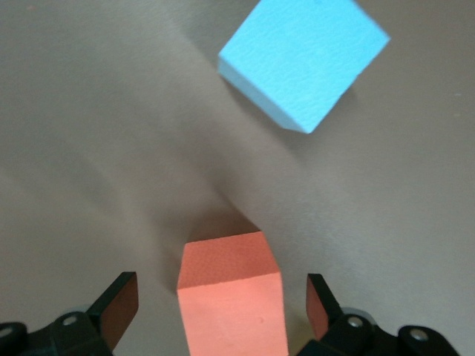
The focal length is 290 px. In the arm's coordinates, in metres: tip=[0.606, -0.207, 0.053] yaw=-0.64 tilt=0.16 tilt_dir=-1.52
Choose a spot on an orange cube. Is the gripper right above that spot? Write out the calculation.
Orange cube: pixel (231, 297)
Spot straight below the gripper: (221, 287)
Gap right in the picture ~ 0.005 m
Gap up in the picture ~ -0.007 m
Picture right, in the arm's axes = (cos(yaw), sin(yaw)) = (cos(-0.64), sin(-0.64)) = (0.802, -0.597)
Picture up, in the arm's axes = (-sin(yaw), cos(yaw)) = (0.597, 0.802)
Move = gap right * picture right + gap up * picture up = 0.005 * (0.802, -0.597) + (-0.007) * (0.597, 0.802) = (0.000, -0.009) m
Goal = tip + move = (0.606, -0.207) + (0.000, -0.009) = (0.606, -0.216) m
Distance to move = sqrt(0.000**2 + (-0.009)**2) = 0.009 m
Lined up (within 0.02 m)? 0.009 < 0.02, so yes
